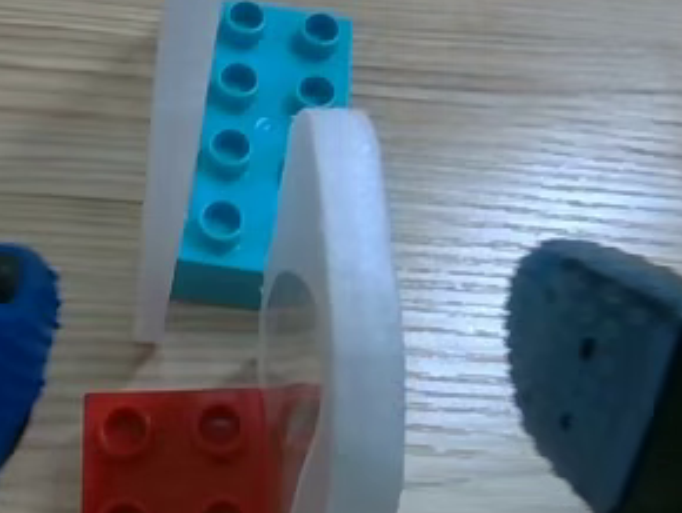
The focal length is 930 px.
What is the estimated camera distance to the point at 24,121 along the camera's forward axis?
0.199 m

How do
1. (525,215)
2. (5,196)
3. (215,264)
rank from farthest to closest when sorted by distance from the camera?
1. (525,215)
2. (5,196)
3. (215,264)

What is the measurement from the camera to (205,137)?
17.8cm

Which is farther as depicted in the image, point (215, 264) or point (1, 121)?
point (1, 121)

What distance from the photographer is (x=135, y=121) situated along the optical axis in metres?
0.205

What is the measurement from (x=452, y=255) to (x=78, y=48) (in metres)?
0.097

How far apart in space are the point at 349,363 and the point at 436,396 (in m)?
0.102

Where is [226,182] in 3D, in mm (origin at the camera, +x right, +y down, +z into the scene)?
(-22, -14, 175)

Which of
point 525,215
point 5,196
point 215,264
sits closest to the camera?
point 215,264

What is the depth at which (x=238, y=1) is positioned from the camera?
19.0 centimetres

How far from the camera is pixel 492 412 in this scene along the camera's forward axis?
0.193 m

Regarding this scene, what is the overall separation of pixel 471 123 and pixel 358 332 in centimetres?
13.6

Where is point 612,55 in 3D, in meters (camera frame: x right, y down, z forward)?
(0.066, -0.049, 0.236)

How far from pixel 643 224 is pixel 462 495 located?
3.00 inches

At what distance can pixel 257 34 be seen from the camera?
0.187 meters

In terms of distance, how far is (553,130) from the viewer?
224 mm

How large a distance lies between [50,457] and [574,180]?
0.428ft

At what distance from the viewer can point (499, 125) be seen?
22.2cm

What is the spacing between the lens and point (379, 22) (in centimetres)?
22.8

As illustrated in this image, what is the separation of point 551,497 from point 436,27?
0.371ft

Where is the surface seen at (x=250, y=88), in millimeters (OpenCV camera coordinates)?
(-18, -34, 185)
